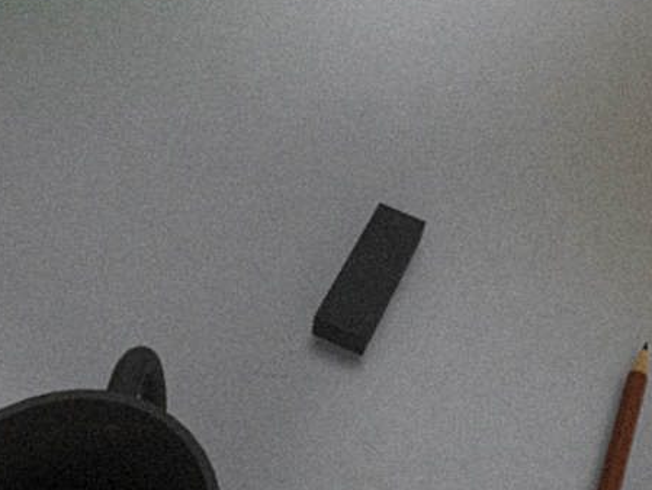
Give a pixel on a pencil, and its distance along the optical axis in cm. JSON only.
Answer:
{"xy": [619, 450], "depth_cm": 33.2}

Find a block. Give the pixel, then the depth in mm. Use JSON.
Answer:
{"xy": [368, 279], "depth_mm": 371}

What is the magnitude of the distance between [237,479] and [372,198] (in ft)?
0.58

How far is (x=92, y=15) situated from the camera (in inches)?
19.67

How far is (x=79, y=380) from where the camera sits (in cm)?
34.3

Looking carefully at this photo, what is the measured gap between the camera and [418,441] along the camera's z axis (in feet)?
1.11

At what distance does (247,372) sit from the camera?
1.156 feet

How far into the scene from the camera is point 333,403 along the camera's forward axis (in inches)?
13.62

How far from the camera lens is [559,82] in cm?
50.7

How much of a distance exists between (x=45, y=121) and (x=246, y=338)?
180mm

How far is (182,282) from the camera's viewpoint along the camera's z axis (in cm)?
38.0

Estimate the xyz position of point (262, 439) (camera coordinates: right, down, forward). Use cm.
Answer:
(-2.8, 8.6, 33.2)

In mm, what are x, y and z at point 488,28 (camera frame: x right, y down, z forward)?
(116, -154, 536)

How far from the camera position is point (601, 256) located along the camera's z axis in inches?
16.35
